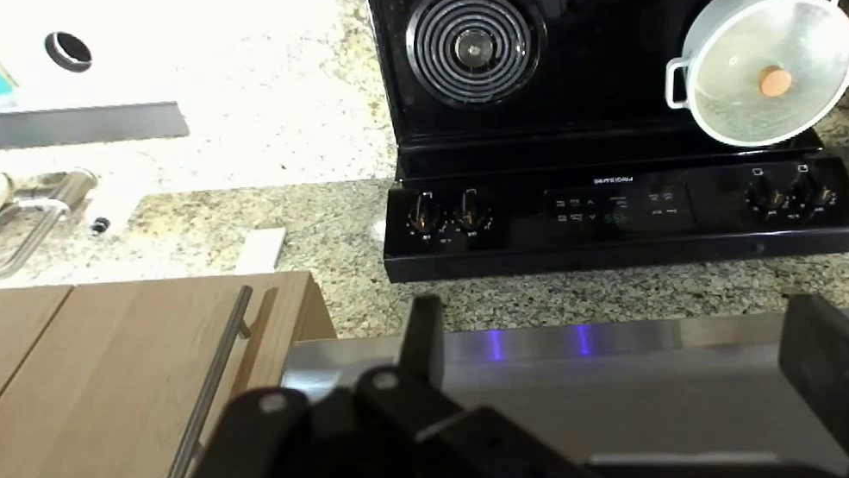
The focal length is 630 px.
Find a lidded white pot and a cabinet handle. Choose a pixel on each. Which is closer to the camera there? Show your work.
Lidded white pot: at (736, 94), depth ≈ 99.1 cm
Cabinet handle: at (211, 387), depth ≈ 53.2 cm
Compare the depths: 53.2 < 99.1
Closer: cabinet handle
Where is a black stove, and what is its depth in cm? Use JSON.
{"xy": [580, 59], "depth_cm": 105.4}
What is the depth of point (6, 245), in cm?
113.7
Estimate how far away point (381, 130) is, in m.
1.194
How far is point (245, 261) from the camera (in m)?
1.097
